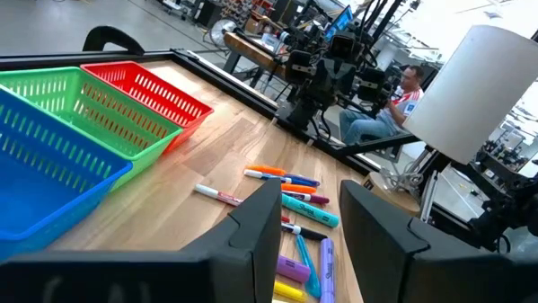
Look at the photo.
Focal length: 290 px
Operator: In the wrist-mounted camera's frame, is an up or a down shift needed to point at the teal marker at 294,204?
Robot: down
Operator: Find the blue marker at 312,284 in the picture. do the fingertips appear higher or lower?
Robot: Higher.
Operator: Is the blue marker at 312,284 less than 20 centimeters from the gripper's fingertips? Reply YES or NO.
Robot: NO.
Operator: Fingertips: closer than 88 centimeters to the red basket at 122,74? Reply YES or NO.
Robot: YES.
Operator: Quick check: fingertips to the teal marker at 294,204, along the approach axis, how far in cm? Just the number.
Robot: 29.2
